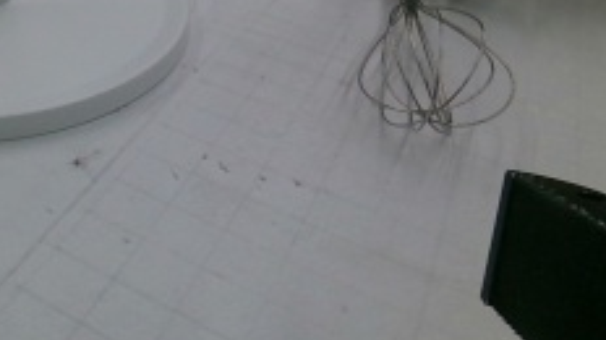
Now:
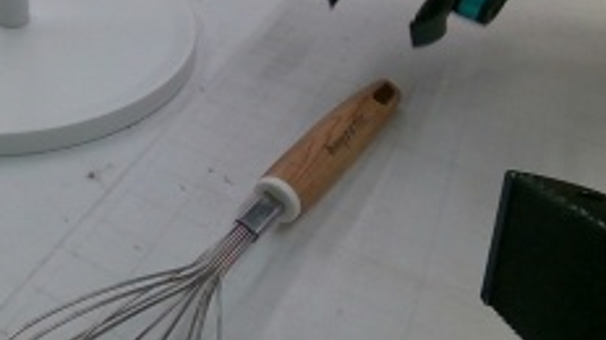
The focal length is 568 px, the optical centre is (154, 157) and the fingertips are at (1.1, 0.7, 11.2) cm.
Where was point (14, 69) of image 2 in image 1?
out of view
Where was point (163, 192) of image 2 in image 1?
[154, 180]
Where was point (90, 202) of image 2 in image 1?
[75, 192]
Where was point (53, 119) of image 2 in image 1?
[35, 102]
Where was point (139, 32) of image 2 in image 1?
[128, 9]
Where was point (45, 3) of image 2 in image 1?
out of view
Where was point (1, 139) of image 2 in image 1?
out of view
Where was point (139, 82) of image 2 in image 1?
[128, 62]
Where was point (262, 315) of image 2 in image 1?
[261, 313]
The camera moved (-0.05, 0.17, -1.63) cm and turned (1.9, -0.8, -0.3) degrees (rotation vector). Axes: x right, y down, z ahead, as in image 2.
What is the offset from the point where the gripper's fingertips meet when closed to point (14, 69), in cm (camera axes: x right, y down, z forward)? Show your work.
Match in image 1: out of view, so can't triangulate
Estimated depth ≈ 28.4 cm
Right of the camera = (x − centre x) × depth / focal length = (14 − 154) × 28.4 / 568 = -7.0 cm
Down from the camera = (y − centre y) × depth / focal length = (69 − 157) × 28.4 / 568 = -4.4 cm
Offset = (right, down, depth) − fingertips = (-7.0, -4.4, 28.4) − (1.1, 0.7, 11.2) = (-8.1, -5.1, 17.2) cm
Between the fingers? no
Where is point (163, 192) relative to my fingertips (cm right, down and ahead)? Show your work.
Match in image 1: (154, 180)
Lens distortion: small
Corrected for the turn = (154, 180) rotated by (-1.9, 0.8, 0.3) degrees = (162, 199)
Parallax in y = 199 − 192 = 7 px, too small to triangulate
Estimated depth ≈ 23.8 cm
Right of the camera = (x − centre x) × depth / focal length = (163 − 154) × 23.8 / 568 = 0.4 cm
Down from the camera = (y − centre y) × depth / focal length = (192 − 157) × 23.8 / 568 = 1.5 cm
Offset = (right, down, depth) − fingertips = (0.4, 1.5, 23.8) − (1.1, 0.7, 11.2) = (-0.7, 0.8, 12.6) cm
Between the fingers? no
